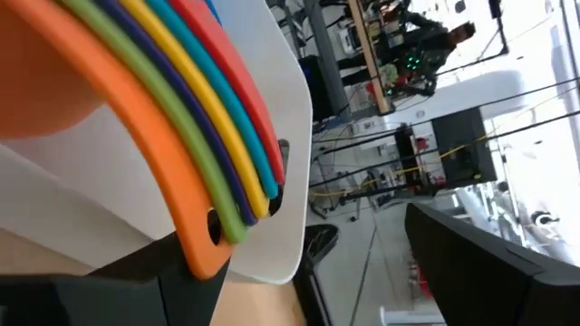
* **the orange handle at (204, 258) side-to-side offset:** Left: 31 millimetres
